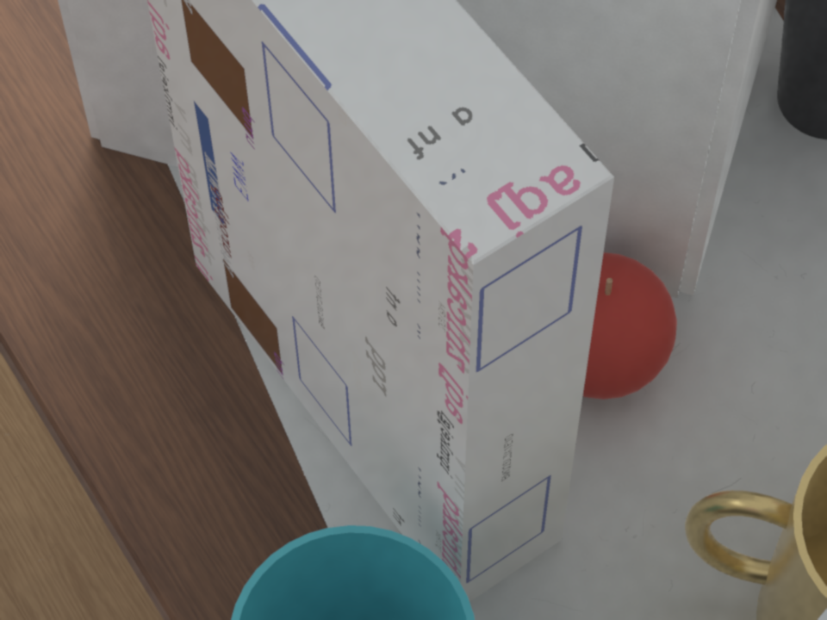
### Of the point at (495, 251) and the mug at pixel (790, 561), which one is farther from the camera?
the mug at pixel (790, 561)

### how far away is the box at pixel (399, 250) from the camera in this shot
27.4 inches

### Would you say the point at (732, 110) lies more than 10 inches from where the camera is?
yep

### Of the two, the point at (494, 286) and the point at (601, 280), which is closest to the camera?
the point at (494, 286)

